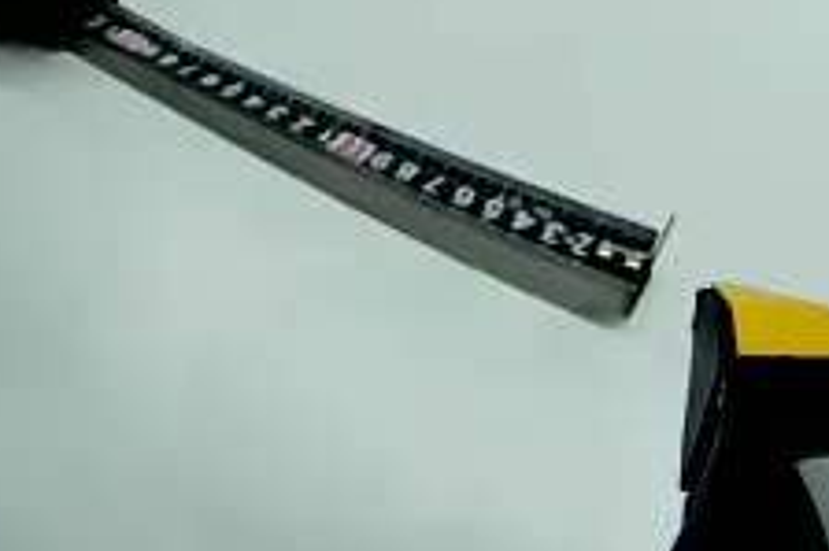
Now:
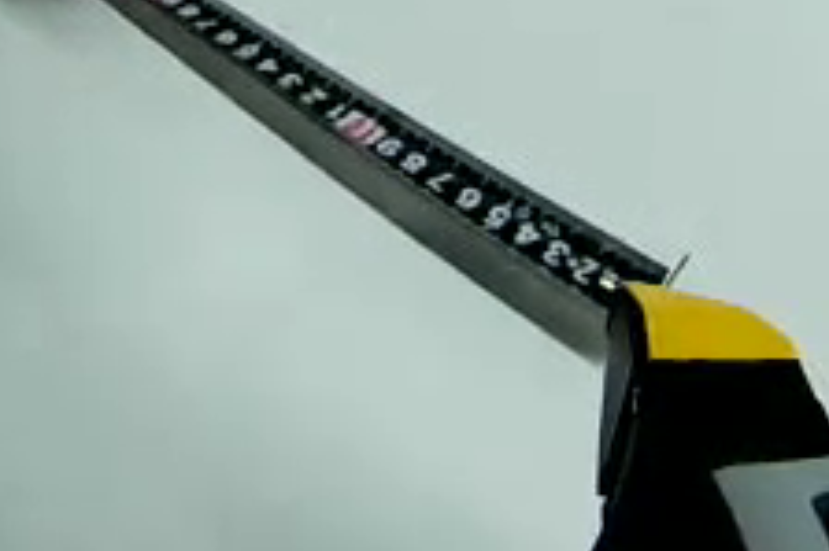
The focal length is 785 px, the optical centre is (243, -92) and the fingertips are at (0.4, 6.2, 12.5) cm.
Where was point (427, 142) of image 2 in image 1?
[416, 151]
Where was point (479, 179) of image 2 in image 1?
[469, 178]
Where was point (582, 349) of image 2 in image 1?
[595, 317]
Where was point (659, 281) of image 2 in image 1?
[651, 247]
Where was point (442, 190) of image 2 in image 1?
[438, 192]
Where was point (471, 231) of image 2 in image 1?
[471, 225]
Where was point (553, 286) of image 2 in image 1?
[556, 264]
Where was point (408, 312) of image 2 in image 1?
[414, 315]
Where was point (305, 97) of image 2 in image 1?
[294, 126]
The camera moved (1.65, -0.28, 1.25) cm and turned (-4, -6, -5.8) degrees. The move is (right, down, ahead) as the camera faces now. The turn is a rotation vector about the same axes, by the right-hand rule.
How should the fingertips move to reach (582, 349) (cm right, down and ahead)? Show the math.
Same point in image 1: (595, 317)
Lens distortion: too large to triangulate
Depth ≈ 17.1 cm
Right of the camera ≈ 9.0 cm
Down from the camera ≈ 11.8 cm
From the fingertips = (right, down, depth) - fingertips = (9.0, 11.8, 17.1) - (0.4, 6.2, 12.5) = (8.6, 5.6, 4.6) cm
Between the fingers? no
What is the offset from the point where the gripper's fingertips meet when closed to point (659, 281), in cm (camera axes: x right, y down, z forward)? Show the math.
Same point in image 1: (651, 247)
Lens distortion: too large to triangulate
Depth ≈ 17.1 cm
Right of the camera ≈ 11.1 cm
Down from the camera ≈ 10.0 cm
From the fingertips = (right, down, depth) - fingertips = (11.1, 10.0, 17.1) - (0.4, 6.2, 12.5) = (10.7, 3.8, 4.6) cm
Between the fingers? no
